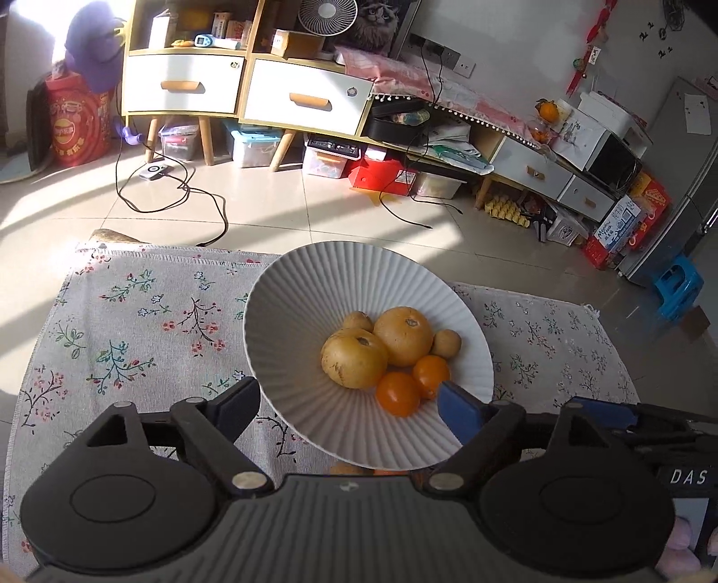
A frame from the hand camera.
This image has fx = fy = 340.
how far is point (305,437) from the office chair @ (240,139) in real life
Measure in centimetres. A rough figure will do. Office chair not found.
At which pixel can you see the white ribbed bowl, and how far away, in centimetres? (314,287), 28 cm
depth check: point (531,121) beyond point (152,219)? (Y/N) Y.
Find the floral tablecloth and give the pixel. (135,323)
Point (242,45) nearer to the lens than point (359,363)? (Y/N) N.
